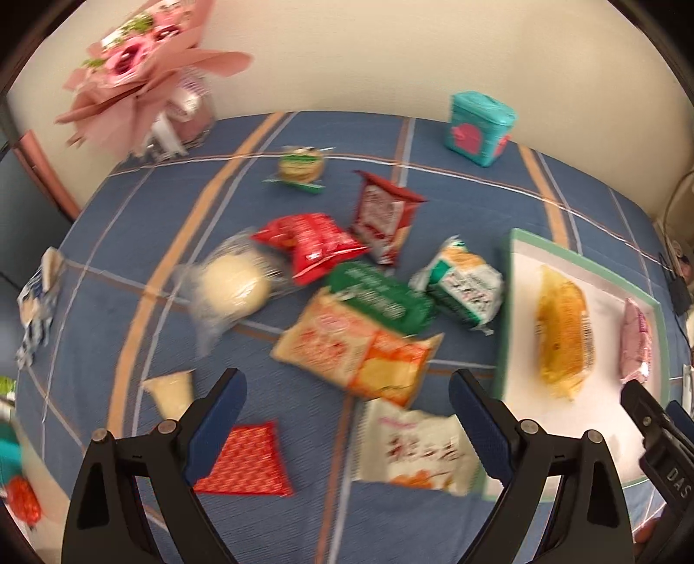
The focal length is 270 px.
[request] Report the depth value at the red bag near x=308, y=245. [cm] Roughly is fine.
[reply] 19 cm
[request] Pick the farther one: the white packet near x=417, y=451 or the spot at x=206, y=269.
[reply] The spot at x=206, y=269
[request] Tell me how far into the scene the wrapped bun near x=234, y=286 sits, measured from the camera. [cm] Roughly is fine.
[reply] 19 cm
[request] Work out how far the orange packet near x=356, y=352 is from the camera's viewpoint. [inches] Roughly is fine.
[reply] 7 in
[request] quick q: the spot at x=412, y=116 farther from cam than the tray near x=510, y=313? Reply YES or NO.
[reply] YES
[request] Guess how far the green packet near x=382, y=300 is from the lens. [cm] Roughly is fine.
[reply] 18 cm
